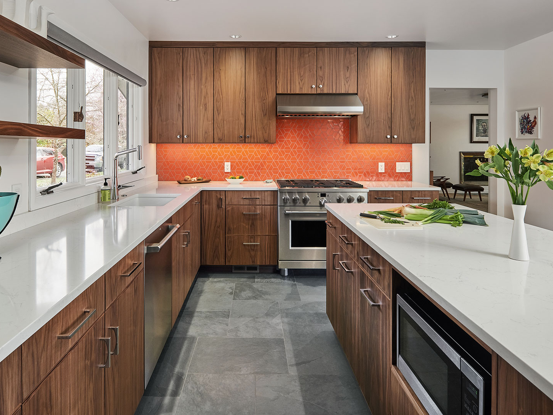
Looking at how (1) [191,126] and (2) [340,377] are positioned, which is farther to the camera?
(1) [191,126]

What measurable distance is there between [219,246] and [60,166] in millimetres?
1973

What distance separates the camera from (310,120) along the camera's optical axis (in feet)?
15.7

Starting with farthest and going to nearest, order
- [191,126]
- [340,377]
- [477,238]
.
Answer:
[191,126]
[340,377]
[477,238]

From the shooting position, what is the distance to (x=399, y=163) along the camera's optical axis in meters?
4.91

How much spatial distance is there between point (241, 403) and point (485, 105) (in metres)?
11.0

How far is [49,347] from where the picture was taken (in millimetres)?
959

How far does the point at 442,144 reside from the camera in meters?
11.1

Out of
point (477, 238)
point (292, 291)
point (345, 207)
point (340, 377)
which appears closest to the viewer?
point (477, 238)

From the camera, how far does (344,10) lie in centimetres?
352

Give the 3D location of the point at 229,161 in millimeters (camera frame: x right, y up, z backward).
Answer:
(-562, 547, -4782)

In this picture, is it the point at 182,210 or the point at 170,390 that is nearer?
the point at 170,390

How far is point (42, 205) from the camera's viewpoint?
2.11 metres

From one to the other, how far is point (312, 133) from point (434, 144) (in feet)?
24.4

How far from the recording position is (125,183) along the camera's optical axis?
12.0ft

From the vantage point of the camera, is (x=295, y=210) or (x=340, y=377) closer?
(x=340, y=377)

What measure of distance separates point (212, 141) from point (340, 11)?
6.03 feet

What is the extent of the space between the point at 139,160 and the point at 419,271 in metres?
3.42

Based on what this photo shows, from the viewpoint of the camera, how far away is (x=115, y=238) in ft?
5.54

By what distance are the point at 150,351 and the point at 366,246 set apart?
120 centimetres

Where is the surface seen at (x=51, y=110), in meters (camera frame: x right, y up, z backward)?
(-1.36, 0.59, -2.35)

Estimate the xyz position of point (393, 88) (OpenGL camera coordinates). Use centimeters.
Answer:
(129, 132, -457)

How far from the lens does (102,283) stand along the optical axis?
132 cm
